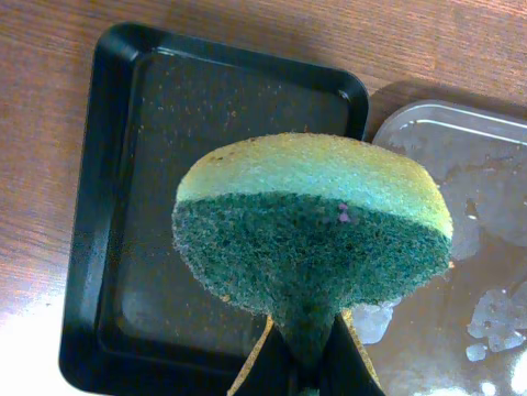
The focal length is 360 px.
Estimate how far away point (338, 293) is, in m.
0.077
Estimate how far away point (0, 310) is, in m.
0.299
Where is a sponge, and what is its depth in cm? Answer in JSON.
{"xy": [313, 229], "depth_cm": 7.0}
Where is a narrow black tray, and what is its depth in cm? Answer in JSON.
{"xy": [191, 94], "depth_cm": 27.9}
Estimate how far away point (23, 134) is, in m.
0.280
